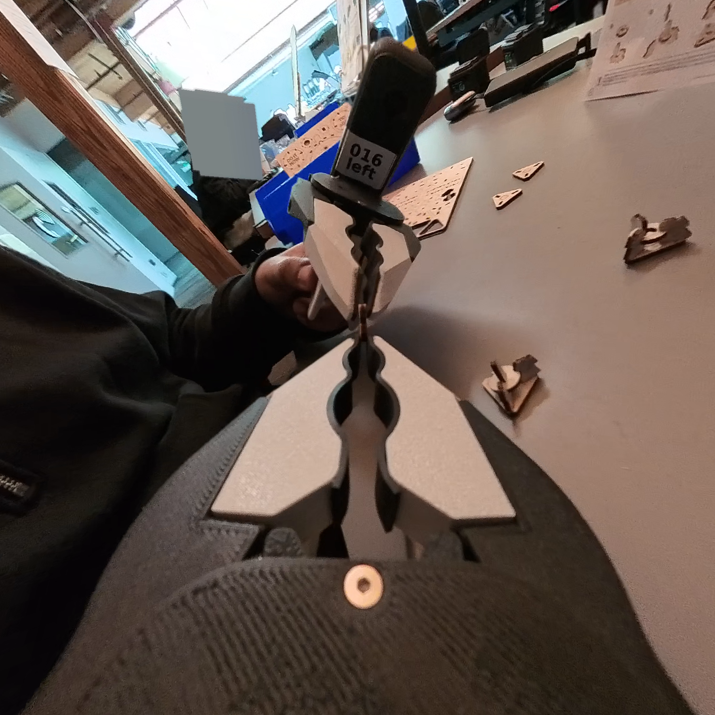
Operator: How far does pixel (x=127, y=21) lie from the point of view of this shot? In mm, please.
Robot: Around 4470 millimeters.
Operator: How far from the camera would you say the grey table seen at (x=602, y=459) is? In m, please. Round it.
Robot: I'd say 0.13 meters.
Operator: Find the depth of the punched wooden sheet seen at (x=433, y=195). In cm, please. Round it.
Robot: 43 centimeters, roughly.
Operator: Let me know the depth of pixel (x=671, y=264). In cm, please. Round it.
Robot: Depth: 18 centimeters.
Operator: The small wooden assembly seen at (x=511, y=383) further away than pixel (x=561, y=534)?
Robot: Yes
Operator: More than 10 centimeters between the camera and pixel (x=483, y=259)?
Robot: Yes
